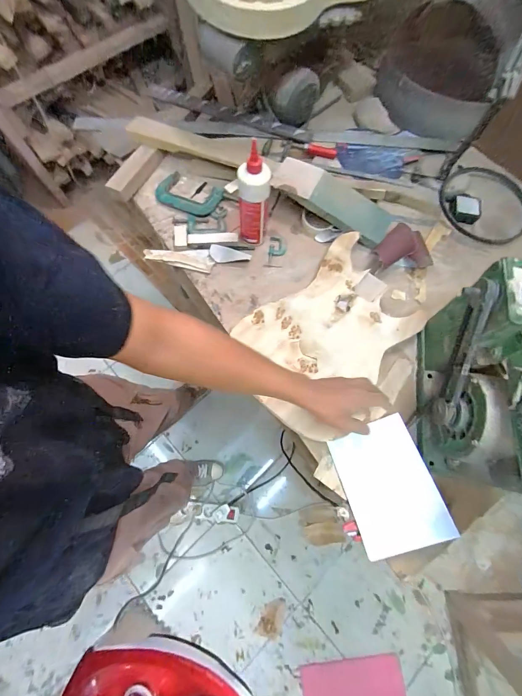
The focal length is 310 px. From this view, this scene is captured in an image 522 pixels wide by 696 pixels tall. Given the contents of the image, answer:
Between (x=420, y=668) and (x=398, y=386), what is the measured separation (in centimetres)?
102.9

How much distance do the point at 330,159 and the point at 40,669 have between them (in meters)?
1.807

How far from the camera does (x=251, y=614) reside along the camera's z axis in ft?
3.458

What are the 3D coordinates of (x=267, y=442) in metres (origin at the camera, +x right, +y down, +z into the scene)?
(0.025, 0.383, 1.235)

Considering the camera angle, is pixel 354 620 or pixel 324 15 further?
pixel 354 620

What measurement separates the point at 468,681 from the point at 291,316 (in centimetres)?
135.6

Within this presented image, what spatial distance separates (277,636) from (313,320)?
1.099 m

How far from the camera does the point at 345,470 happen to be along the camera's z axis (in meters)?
0.565

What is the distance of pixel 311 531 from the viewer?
1.127m

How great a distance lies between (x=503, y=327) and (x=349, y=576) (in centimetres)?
107.0

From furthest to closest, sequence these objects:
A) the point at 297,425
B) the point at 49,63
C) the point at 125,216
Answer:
the point at 125,216, the point at 49,63, the point at 297,425

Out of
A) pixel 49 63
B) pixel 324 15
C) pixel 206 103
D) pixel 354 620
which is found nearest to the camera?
pixel 324 15

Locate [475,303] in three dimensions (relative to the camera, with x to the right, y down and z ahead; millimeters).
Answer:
(313, -65, 446)

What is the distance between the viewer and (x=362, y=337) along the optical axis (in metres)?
0.622

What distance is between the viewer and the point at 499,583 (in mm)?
1018

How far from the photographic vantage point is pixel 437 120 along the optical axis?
0.844 meters

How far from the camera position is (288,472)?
3.959 ft

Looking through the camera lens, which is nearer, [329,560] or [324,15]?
[324,15]

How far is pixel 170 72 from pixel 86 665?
2.013 meters

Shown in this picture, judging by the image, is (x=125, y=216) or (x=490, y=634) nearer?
(x=490, y=634)

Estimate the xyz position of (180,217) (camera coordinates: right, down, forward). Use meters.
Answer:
(-0.201, -0.326, 0.764)

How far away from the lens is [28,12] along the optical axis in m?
1.036

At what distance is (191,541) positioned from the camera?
1131 millimetres
